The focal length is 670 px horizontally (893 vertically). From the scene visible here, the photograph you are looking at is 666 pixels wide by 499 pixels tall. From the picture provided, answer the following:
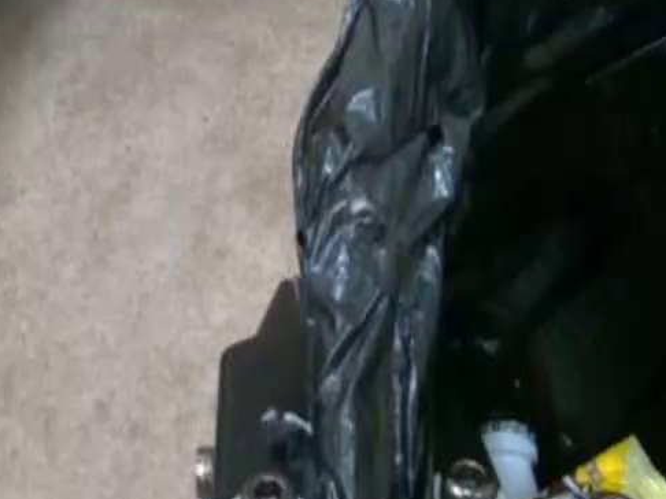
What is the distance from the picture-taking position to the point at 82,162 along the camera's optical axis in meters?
0.668

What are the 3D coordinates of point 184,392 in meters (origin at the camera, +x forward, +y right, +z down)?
(0.510, -0.118, 0.084)

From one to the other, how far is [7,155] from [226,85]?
24.6cm

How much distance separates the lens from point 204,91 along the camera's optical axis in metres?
0.742

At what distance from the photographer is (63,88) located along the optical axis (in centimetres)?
74.1

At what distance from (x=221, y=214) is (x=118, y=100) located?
0.645ft

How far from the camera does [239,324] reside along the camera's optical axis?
555 mm

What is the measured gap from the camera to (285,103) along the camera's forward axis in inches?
28.83

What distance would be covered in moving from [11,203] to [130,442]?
10.51 inches

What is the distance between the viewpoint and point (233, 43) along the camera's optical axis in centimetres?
80.2

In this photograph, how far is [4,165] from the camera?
2.169 ft

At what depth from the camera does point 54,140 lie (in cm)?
68.8

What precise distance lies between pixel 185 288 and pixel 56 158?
0.211m

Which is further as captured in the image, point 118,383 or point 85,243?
point 85,243

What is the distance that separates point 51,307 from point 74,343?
4.3 centimetres

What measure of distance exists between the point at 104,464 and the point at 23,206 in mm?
260

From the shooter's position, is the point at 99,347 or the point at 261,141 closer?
the point at 99,347

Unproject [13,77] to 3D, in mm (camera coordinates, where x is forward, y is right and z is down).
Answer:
(753, -379, -155)

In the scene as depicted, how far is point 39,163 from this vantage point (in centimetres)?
66.6

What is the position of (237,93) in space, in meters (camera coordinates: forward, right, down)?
(0.743, -0.108, -0.129)
